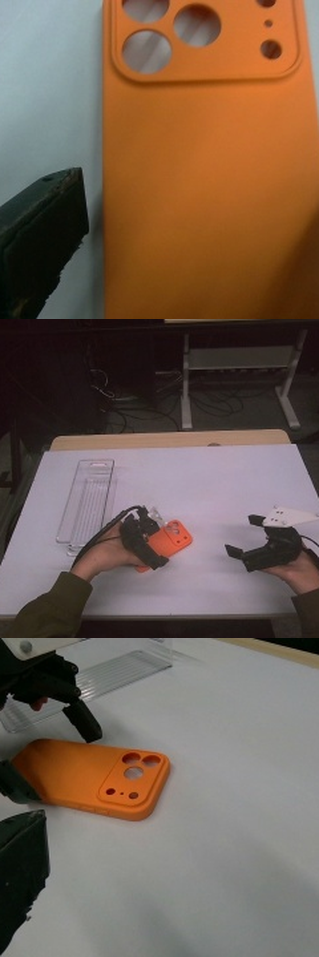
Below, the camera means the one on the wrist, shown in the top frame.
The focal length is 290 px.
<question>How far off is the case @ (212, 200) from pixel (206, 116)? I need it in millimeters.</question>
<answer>28</answer>
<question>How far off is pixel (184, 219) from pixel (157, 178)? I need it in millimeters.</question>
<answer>16</answer>
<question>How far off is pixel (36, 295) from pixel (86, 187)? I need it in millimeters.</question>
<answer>46</answer>
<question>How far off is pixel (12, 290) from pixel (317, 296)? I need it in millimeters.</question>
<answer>83</answer>
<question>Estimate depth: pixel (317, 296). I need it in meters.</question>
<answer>0.084</answer>
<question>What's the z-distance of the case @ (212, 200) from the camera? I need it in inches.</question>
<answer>3.6</answer>
